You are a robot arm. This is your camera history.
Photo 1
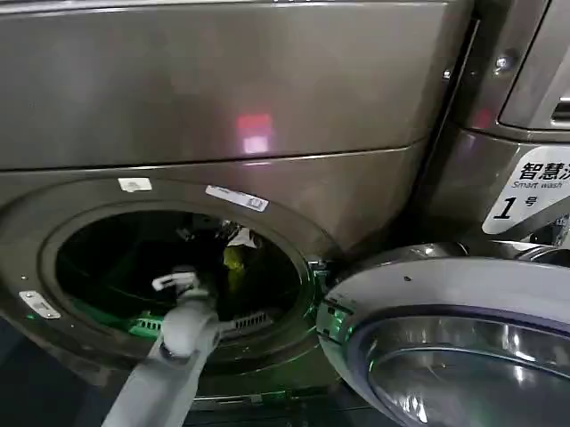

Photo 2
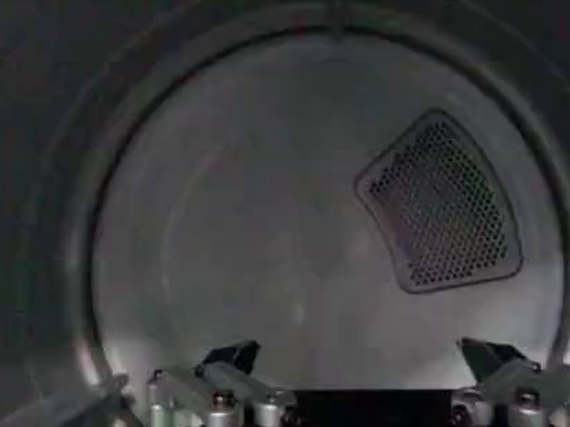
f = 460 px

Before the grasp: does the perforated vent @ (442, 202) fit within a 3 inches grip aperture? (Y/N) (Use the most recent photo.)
N
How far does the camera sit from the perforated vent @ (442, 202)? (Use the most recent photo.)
Around 21.0 inches
